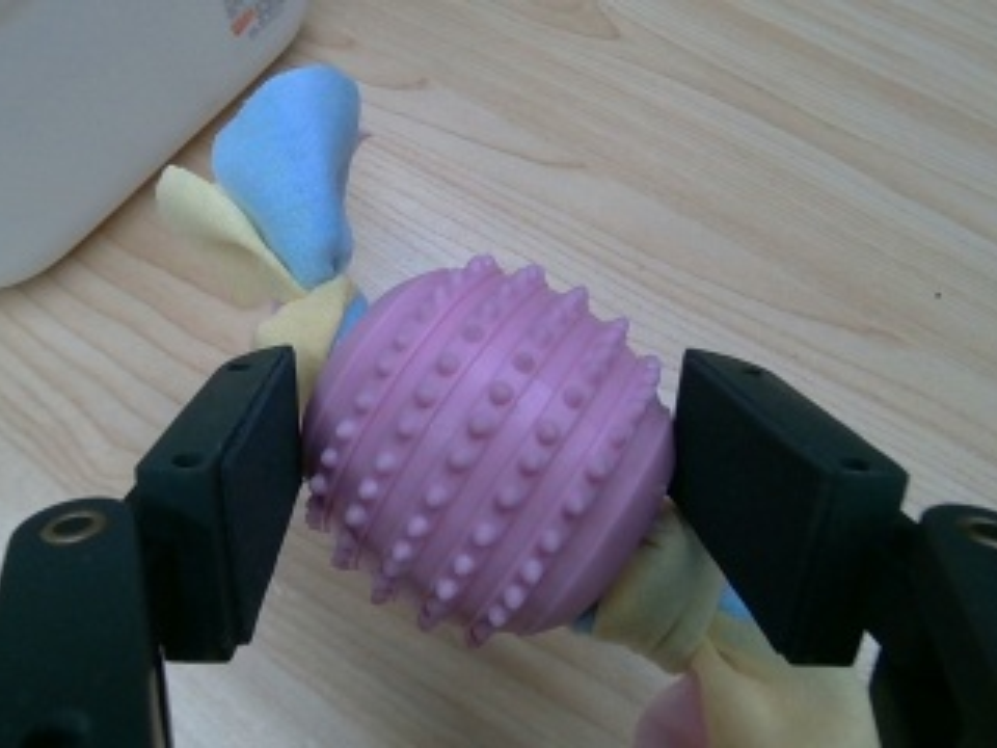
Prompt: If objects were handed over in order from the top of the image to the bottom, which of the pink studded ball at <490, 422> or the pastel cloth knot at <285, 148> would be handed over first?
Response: the pastel cloth knot

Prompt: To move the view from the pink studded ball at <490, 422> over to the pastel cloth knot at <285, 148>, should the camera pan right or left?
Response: left

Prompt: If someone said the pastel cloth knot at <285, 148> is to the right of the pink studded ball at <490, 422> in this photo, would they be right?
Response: no

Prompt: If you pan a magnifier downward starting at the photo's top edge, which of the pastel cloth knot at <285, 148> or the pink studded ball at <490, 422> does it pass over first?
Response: the pastel cloth knot

